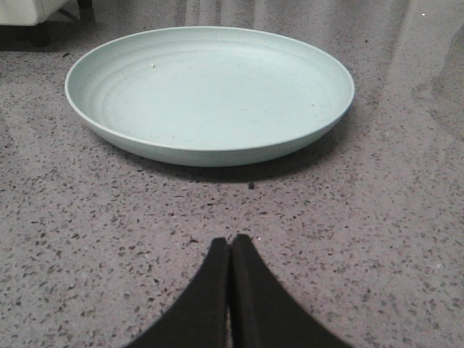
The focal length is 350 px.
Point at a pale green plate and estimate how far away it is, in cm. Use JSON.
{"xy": [189, 96], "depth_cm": 27.9}
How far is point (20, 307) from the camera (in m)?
0.14
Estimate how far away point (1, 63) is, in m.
0.32
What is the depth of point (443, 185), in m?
0.21
